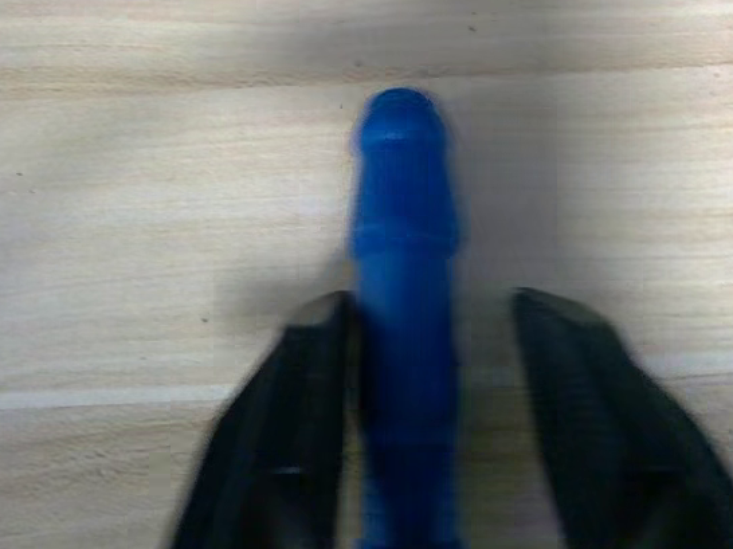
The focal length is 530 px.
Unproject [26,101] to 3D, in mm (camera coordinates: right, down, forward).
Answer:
(-86, -44, 133)

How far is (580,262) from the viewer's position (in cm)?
11.2

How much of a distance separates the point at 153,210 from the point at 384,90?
60mm

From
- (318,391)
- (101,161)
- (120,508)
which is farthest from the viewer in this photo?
(101,161)

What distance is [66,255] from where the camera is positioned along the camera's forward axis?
0.119 meters

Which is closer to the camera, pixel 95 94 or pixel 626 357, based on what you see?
pixel 626 357

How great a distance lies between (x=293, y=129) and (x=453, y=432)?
78 millimetres

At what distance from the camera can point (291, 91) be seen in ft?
0.422

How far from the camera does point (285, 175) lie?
122 mm

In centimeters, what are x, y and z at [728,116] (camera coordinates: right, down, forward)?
(8.6, -3.8, 12.1)

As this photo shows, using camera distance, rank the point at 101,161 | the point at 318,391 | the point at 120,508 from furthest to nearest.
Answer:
the point at 101,161
the point at 120,508
the point at 318,391

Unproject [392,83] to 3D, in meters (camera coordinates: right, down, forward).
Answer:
(0.006, -0.047, 0.127)

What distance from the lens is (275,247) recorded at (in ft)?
0.384

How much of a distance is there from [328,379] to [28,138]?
10.6 cm

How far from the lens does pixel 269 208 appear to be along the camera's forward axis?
120 millimetres

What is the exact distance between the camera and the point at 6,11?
0.141 m

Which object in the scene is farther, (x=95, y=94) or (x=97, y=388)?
(x=95, y=94)

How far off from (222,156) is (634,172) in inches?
3.76

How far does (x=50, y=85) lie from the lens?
13.4cm

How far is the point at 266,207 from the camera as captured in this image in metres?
0.120

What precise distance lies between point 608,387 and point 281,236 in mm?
74

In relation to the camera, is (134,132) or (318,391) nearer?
(318,391)

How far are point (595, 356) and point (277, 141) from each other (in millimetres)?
86
